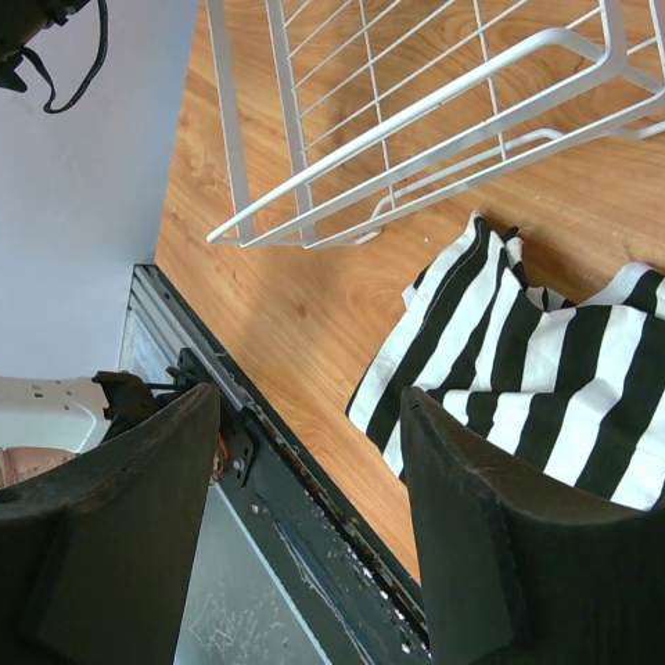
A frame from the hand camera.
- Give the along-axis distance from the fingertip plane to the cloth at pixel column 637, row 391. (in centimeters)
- approximately 7.3 cm
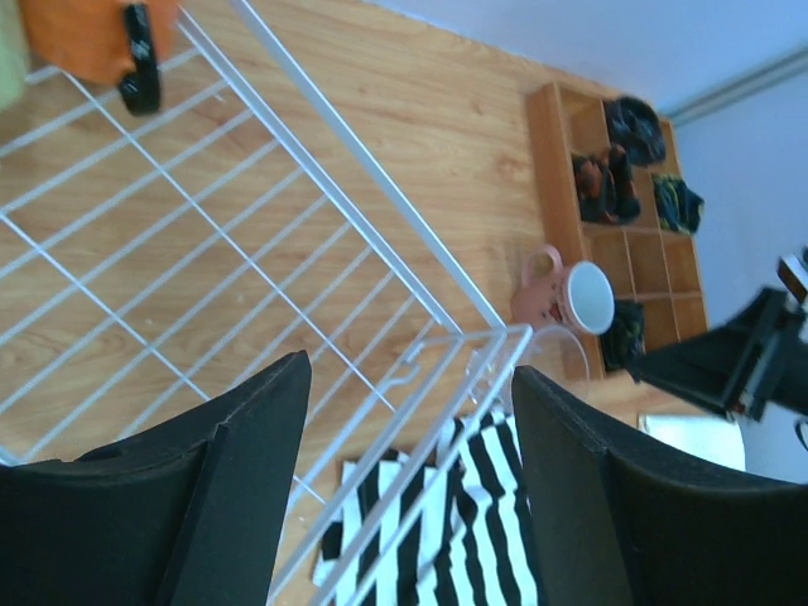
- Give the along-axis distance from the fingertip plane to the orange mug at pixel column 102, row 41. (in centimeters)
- approximately 19.9 cm
